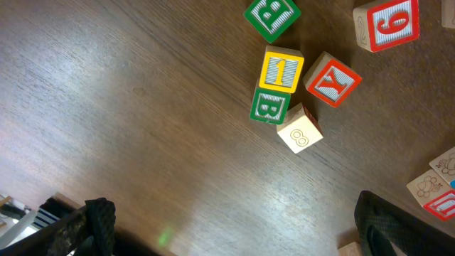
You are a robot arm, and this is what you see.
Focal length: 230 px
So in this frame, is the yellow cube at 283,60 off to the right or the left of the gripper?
right

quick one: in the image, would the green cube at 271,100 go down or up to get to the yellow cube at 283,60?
up

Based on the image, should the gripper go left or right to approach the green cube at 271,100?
right

